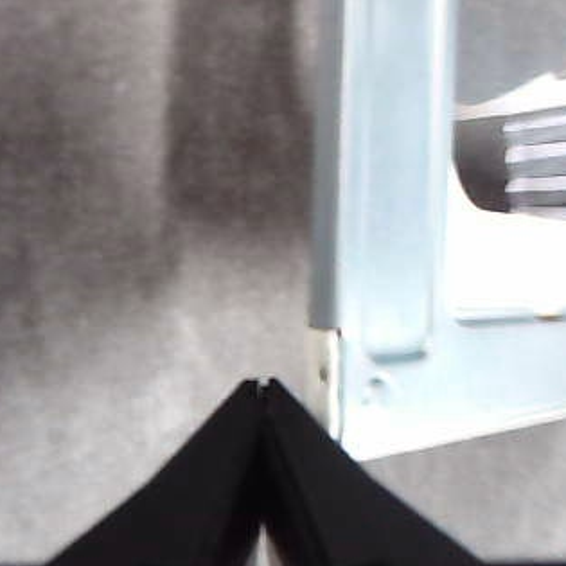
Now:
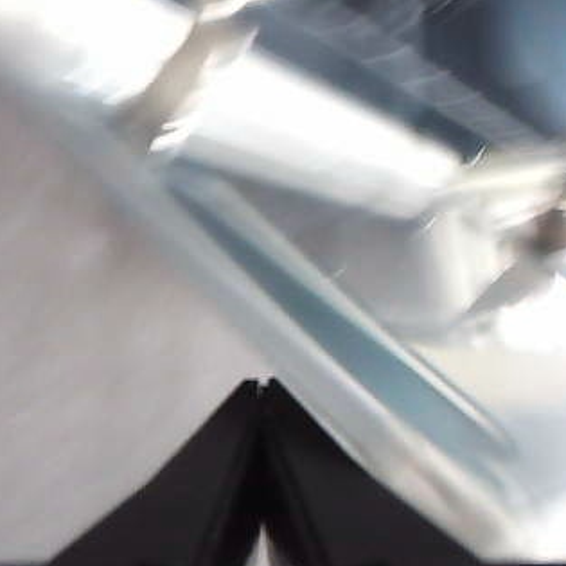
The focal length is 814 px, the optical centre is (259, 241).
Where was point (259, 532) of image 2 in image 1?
on the gripper
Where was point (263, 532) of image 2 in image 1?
on the gripper
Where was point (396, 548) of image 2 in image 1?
on the gripper
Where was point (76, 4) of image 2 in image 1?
out of view
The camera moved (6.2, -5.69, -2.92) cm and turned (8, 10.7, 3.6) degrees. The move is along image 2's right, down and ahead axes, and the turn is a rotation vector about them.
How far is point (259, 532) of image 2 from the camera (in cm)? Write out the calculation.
Match in image 1: it moves with the camera, so can't triangulate
Estimated depth ~ 11.6 cm
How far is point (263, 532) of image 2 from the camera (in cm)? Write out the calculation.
Match in image 1: it moves with the camera, so can't triangulate
Estimated depth ~ 11.8 cm
